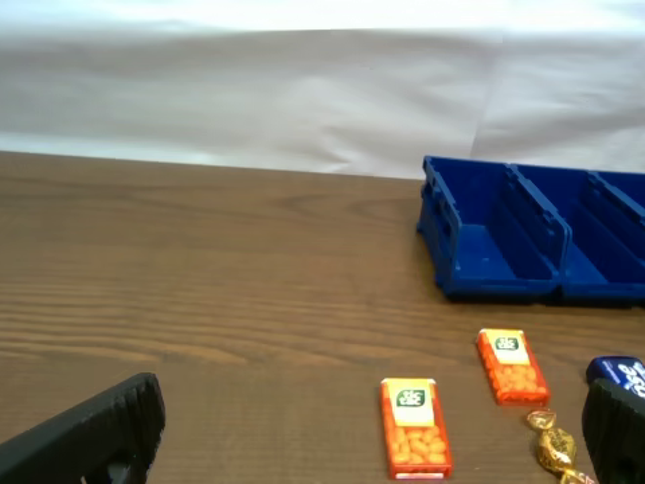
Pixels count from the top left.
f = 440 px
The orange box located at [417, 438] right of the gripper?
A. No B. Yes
B
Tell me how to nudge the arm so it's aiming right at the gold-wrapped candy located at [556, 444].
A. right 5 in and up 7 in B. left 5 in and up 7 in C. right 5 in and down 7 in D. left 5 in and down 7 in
C
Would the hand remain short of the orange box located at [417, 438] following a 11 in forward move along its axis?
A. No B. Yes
A
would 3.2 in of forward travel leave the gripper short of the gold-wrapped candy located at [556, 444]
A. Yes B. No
A
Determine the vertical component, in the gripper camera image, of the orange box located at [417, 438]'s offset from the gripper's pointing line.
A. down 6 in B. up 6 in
A
